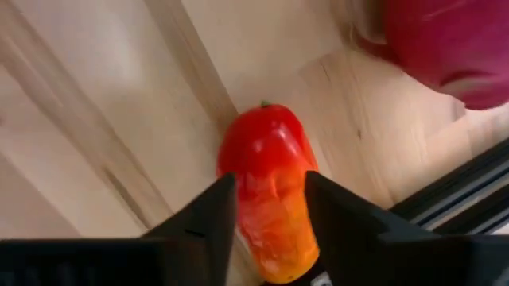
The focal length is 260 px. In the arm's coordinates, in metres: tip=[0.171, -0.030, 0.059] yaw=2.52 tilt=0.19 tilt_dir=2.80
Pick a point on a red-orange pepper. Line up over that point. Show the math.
Red-orange pepper: pixel (266, 191)
Where the gripper would land: (267, 168)
Error right in the image: about 0.000 m
Error up in the image: about -0.011 m
Image right, in the arm's axes = (cos(yaw), sin(yaw)) = (cos(2.52), sin(2.52)) = (-0.813, 0.582)
Image up, in the arm's axes = (-sin(yaw), cos(yaw)) = (-0.582, -0.813)
Move = error right * image right + error up * image up = 0.000 * (-0.813, 0.582) + (-0.011) * (-0.582, -0.813) = (0.006, 0.009) m
Target = tip + move = (0.171, -0.030) + (0.006, 0.009) = (0.177, -0.021) m
Distance to move = sqrt(0.006^2 + 0.009^2) = 0.011 m
Lined up already (within 0.02 m)? 0.011 < 0.02, so yes
